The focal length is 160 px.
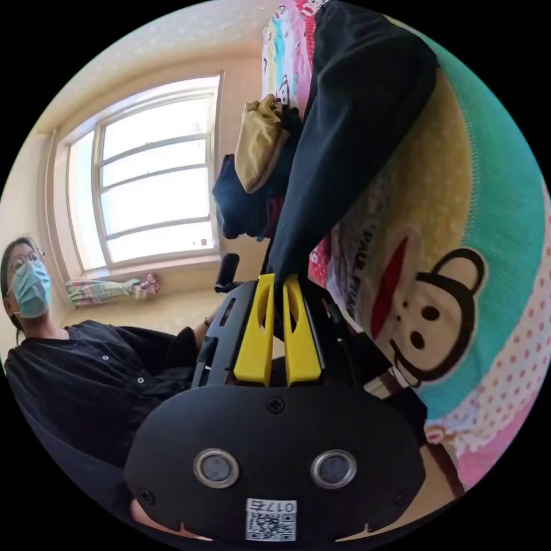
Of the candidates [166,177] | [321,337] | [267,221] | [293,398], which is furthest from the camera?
[166,177]

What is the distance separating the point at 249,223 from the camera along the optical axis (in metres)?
0.583

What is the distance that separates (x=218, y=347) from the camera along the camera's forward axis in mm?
70

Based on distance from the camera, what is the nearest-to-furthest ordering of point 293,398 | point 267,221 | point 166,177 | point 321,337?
point 293,398 < point 321,337 < point 267,221 < point 166,177

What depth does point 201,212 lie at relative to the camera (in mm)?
1441

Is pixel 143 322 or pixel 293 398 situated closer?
pixel 293 398

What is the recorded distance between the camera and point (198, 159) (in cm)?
113.8

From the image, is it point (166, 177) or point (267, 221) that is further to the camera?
point (166, 177)

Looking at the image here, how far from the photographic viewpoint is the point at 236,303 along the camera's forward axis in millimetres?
93

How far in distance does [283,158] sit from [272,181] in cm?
8.6

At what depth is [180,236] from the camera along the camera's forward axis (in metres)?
1.505

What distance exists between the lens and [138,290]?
126.5cm

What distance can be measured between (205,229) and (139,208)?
2.569 feet

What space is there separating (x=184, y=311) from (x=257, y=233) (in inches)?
47.81

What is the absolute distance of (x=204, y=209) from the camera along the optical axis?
4.700ft

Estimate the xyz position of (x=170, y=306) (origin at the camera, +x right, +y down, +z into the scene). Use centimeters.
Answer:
(-103.6, 23.4, 143.1)

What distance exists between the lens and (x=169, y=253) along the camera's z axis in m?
1.522

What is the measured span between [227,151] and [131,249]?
58.21 inches

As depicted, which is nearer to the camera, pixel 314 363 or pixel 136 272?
pixel 314 363

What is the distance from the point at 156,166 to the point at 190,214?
62.5 centimetres

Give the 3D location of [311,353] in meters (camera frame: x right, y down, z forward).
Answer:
(0.018, 0.032, 0.067)

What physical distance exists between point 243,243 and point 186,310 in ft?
2.879

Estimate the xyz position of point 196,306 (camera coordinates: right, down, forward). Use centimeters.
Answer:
(-76.6, 23.5, 148.6)
